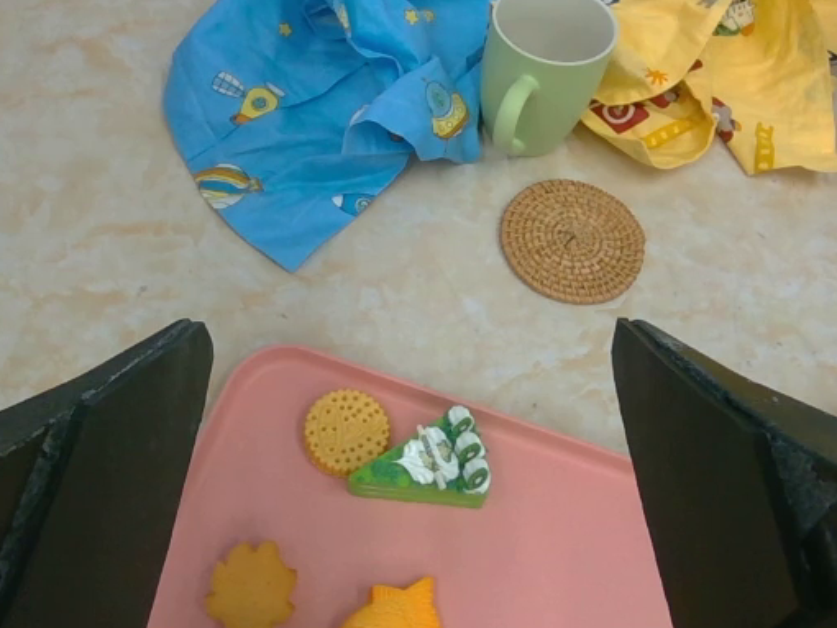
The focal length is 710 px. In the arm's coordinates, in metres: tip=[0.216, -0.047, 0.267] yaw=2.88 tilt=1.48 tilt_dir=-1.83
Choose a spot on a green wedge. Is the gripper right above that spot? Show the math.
Green wedge: at (425, 468)
Where the gripper would land: (374, 570)
Offset right in the image ≈ 0.023 m
Offset up in the image ≈ 0.041 m
Image right, in the arm's axes = (cos(yaw), sin(yaw)) = (cos(2.88), sin(2.88)) = (-0.966, 0.259)
Image up, in the arm's axes = (-sin(yaw), cos(yaw)) = (-0.259, -0.966)
Move = offset right * image right + offset up * image up = 0.023 * (-0.966, 0.259) + 0.041 * (-0.259, -0.966) = (-0.033, -0.034) m
Target = tip + move = (0.216, -0.047) + (-0.033, -0.034) = (0.183, -0.081) m
Distance to move = sqrt((-0.033)^2 + (-0.034)^2) = 0.047 m
Lined up (within 0.02 m)? 0.047 >= 0.02, so no
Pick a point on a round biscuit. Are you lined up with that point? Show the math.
Round biscuit: at (347, 430)
Where the gripper would land: (374, 570)
Offset right in the image ≈ -0.017 m
Offset up in the image ≈ 0.069 m
Image right, in the arm's axes = (cos(yaw), sin(yaw)) = (cos(2.88), sin(2.88)) = (-0.966, 0.259)
Image up, in the arm's axes = (-sin(yaw), cos(yaw)) = (-0.259, -0.966)
Move = offset right * image right + offset up * image up = -0.017 * (-0.966, 0.259) + 0.069 * (-0.259, -0.966) = (-0.001, -0.071) m
Target = tip + move = (0.216, -0.047) + (-0.001, -0.071) = (0.215, -0.118) m
Distance to move = sqrt((-0.001)^2 + (-0.071)^2) = 0.071 m
Lined up (within 0.02 m)? 0.071 >= 0.02, so no
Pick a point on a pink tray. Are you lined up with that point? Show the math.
Pink tray: at (557, 543)
Where the gripper would land: (374, 570)
Offset right in the image ≈ 0.096 m
Offset up in the image ≈ 0.014 m
Image right, in the arm's axes = (cos(yaw), sin(yaw)) = (cos(2.88), sin(2.88)) = (-0.966, 0.259)
Image up, in the arm's axes = (-sin(yaw), cos(yaw)) = (-0.259, -0.966)
Move = offset right * image right + offset up * image up = 0.096 * (-0.966, 0.259) + 0.014 * (-0.259, -0.966) = (-0.096, 0.011) m
Target = tip + move = (0.216, -0.047) + (-0.096, 0.011) = (0.120, -0.036) m
Distance to move = sqrt((-0.096)^2 + 0.011^2) = 0.097 m
Lined up (within 0.02 m)? 0.097 >= 0.02, so no
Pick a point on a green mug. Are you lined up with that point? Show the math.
Green mug: at (545, 68)
Where the gripper would land: (374, 570)
Offset right in the image ≈ 0.093 m
Offset up in the image ≈ 0.268 m
Image right, in the arm's axes = (cos(yaw), sin(yaw)) = (cos(2.88), sin(2.88)) = (-0.966, 0.259)
Image up, in the arm's axes = (-sin(yaw), cos(yaw)) = (-0.259, -0.966)
Move = offset right * image right + offset up * image up = 0.093 * (-0.966, 0.259) + 0.268 * (-0.259, -0.966) = (-0.159, -0.235) m
Target = tip + move = (0.216, -0.047) + (-0.159, -0.235) = (0.057, -0.282) m
Distance to move = sqrt((-0.159)^2 + (-0.235)^2) = 0.284 m
Lined up (within 0.02 m)? 0.284 >= 0.02, so no
